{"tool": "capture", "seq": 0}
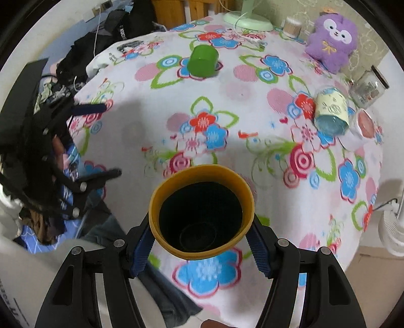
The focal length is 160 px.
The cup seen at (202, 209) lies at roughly 13.1cm from the camera.
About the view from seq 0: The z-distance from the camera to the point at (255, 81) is 24.1cm.
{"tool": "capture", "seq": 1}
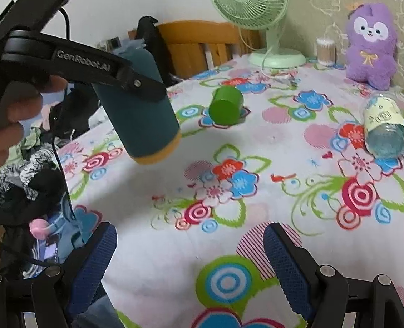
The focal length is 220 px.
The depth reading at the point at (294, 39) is 57.4cm.
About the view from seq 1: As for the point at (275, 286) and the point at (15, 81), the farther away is the point at (275, 286).
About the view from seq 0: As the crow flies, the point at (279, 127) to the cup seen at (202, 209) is 18.3cm.
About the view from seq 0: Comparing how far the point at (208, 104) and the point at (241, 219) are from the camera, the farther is the point at (208, 104).
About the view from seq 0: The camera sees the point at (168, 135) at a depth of 22.1cm.
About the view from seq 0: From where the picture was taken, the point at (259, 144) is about 21.2cm away.
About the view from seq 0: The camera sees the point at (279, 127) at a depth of 21.7cm.
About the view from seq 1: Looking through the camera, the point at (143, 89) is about 16.5cm away.
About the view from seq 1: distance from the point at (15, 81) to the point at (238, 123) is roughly 30.7cm
